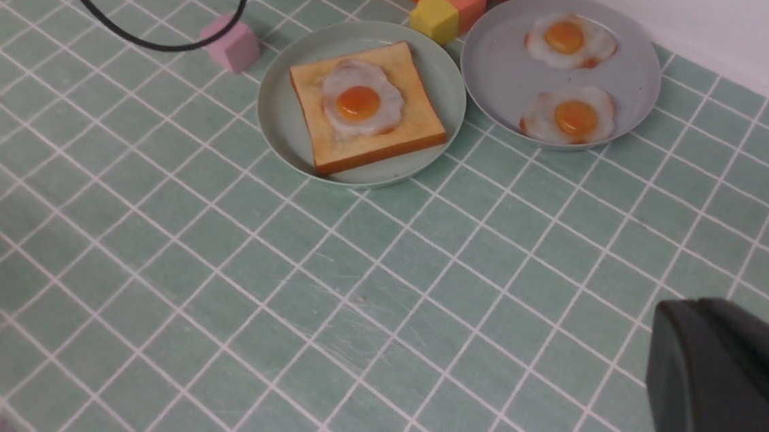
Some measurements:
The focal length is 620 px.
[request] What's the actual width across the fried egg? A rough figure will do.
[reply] 7 cm, roughly.
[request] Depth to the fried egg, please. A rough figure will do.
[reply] Close to 55 cm.
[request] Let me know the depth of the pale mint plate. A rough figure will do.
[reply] Depth: 57 cm.
